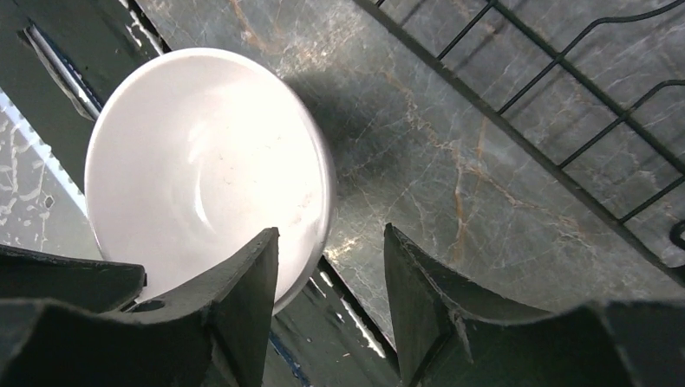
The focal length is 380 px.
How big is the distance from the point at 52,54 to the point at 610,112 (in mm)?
320

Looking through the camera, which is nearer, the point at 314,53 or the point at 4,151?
the point at 314,53

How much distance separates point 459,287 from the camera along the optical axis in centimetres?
8.8

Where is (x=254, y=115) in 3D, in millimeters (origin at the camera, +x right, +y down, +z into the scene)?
(-42, -37, 176)

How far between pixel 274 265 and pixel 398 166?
0.097m

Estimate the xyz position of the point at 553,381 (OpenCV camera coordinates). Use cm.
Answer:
(2.3, 2.1, 4.1)

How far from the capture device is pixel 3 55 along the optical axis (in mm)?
243

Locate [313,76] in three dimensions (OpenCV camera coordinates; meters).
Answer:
(-0.016, -0.063, 0.202)

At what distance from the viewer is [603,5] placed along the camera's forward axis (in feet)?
0.543

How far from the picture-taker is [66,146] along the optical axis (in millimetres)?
248

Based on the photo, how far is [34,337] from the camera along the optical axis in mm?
32

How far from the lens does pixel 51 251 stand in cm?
27.4

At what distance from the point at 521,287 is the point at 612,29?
13.1 cm

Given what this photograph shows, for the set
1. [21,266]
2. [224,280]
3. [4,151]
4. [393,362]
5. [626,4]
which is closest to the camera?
[224,280]

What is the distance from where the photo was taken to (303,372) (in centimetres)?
24.9

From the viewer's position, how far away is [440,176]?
7.85 inches

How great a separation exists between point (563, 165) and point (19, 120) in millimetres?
341

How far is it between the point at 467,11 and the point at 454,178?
0.081 metres

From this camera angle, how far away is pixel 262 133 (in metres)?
0.180

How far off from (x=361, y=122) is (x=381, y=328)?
0.410 ft

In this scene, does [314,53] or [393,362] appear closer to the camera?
[314,53]

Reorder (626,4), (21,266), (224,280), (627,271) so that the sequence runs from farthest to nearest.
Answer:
(627,271) > (626,4) > (21,266) > (224,280)
